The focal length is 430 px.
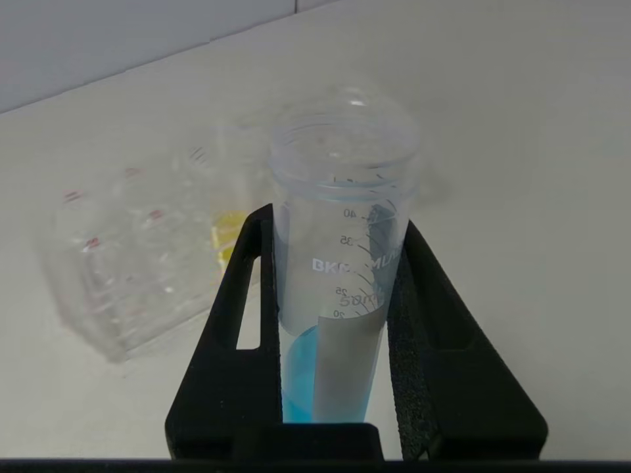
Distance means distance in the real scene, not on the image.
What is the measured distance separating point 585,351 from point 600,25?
0.409m

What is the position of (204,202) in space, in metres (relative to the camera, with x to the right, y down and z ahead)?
(-0.088, -0.027, 0.328)

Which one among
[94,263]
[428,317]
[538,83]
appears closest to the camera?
[428,317]

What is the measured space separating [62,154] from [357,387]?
334mm

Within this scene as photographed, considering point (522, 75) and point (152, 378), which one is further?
point (522, 75)

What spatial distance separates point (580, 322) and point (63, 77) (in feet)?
1.520

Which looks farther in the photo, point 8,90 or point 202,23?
point 202,23

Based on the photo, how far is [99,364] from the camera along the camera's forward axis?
0.261 m

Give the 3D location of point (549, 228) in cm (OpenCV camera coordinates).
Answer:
(18.8, -0.7, 35.2)

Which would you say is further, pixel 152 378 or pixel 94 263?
pixel 94 263

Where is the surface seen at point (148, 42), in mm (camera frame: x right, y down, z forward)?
(-157, -183, 386)

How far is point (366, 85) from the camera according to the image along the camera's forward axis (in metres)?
0.416

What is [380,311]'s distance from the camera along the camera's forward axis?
107 millimetres

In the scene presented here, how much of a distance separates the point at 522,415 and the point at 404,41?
46.0 centimetres

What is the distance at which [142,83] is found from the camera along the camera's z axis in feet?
1.276

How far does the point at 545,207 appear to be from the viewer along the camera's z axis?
36.3 cm

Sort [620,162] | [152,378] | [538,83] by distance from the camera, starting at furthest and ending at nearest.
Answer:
1. [538,83]
2. [620,162]
3. [152,378]

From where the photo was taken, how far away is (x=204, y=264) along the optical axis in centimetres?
29.6

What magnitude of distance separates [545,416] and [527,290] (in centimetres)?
8.7

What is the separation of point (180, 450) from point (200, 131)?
33.8 centimetres

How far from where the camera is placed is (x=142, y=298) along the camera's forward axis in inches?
11.10

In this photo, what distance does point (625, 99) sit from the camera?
444mm

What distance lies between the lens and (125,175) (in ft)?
1.104
